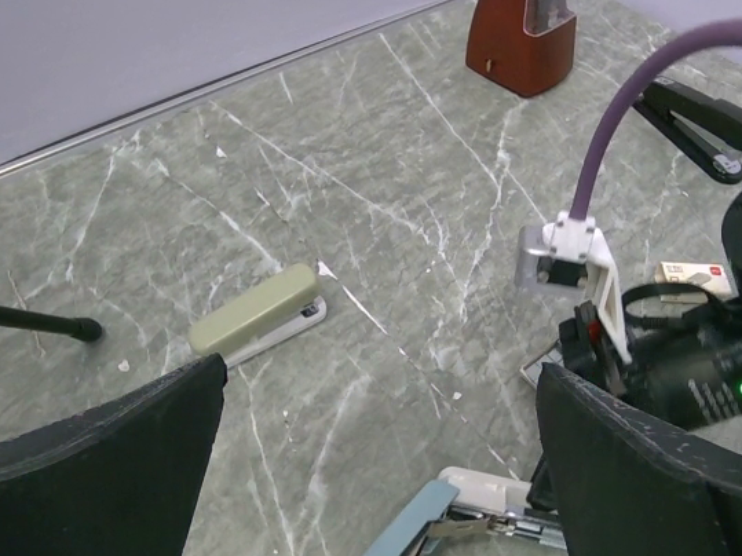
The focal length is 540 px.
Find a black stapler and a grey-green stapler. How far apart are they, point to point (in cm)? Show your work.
Black stapler: at (705, 120), depth ≈ 53.1 cm
Grey-green stapler: at (258, 313), depth ≈ 39.4 cm
Gap across the image ≈ 45.0 cm
Depth gap = 53.1 − 39.4 = 13.7 cm
Straight-line distance = √(gap across the image² + depth gap²) = √(45.0² + 13.7²) = 47.0 cm
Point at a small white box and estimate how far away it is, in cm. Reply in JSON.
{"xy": [687, 271], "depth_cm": 45.6}
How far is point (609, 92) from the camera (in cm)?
63.1
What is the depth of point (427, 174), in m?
0.55
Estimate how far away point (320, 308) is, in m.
0.44
